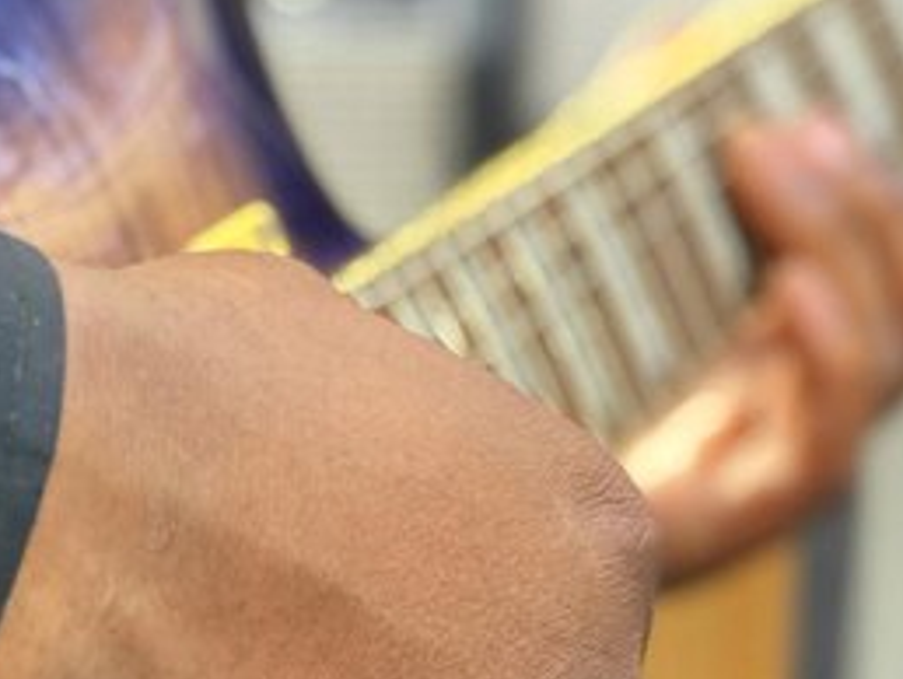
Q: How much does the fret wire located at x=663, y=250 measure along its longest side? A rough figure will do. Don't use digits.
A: Five centimetres.
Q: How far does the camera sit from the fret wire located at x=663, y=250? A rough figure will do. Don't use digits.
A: Eighty centimetres.
